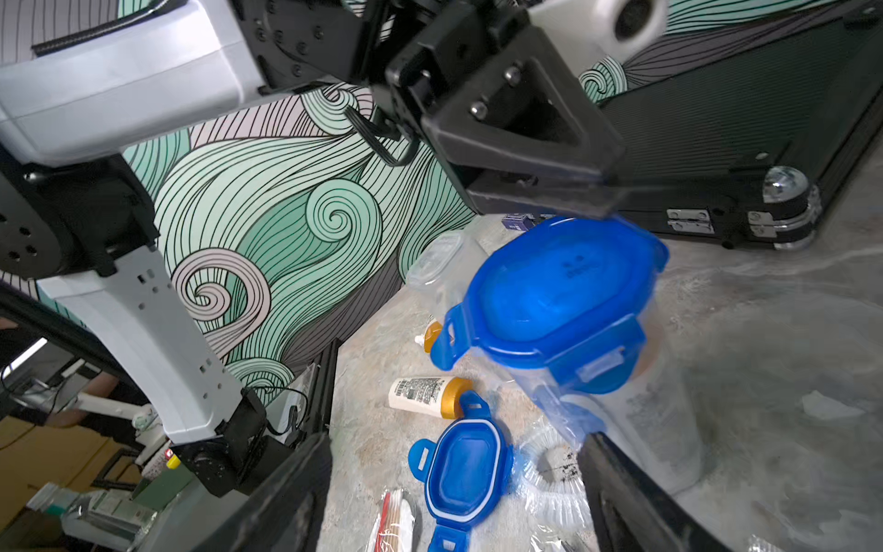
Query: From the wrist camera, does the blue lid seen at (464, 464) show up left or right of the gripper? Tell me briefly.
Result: For alignment with the blue lid seen at (464, 464), the direction of travel is right.
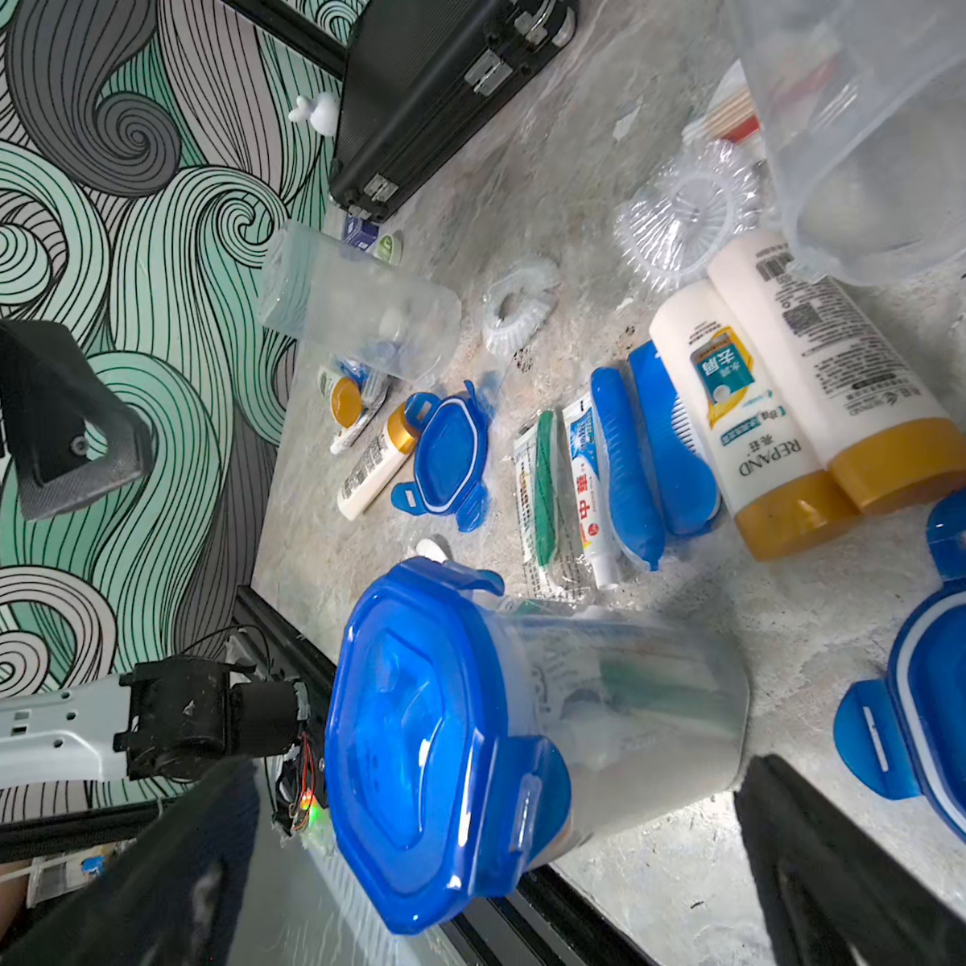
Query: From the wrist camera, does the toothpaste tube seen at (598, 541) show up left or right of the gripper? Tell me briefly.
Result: For alignment with the toothpaste tube seen at (598, 541), the direction of travel is right.
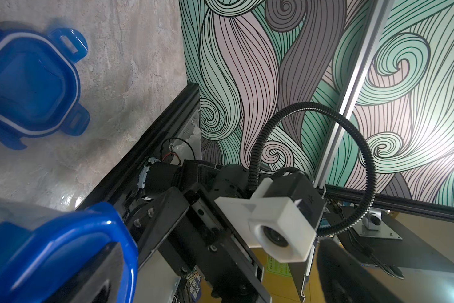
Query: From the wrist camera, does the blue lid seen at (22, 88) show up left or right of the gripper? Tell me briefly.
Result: For alignment with the blue lid seen at (22, 88), the direction of travel is left.
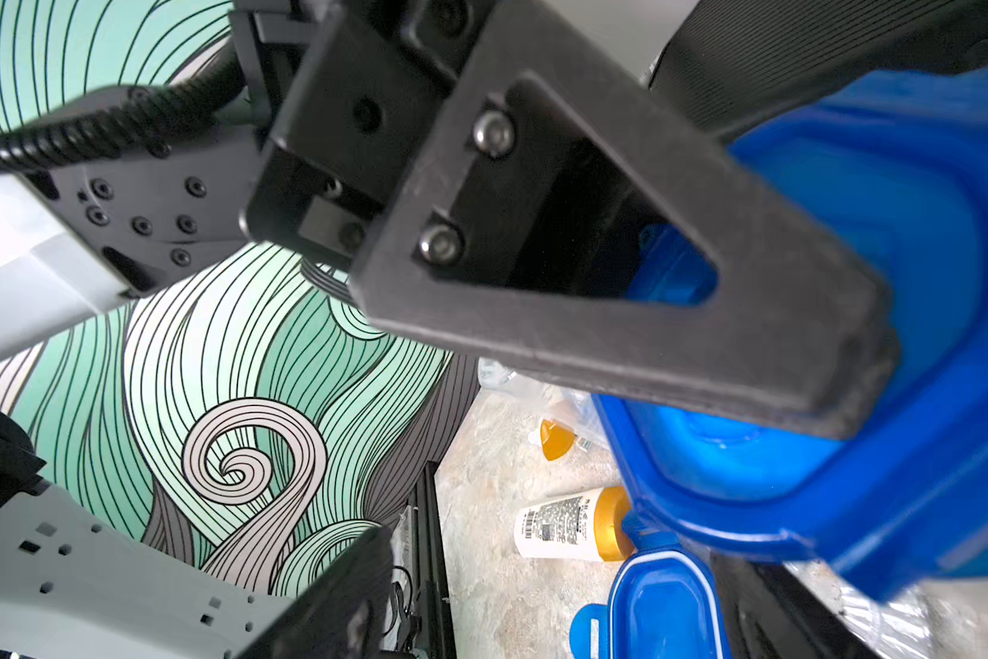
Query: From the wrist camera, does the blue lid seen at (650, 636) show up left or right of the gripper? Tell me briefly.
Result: For alignment with the blue lid seen at (650, 636), the direction of travel is right.
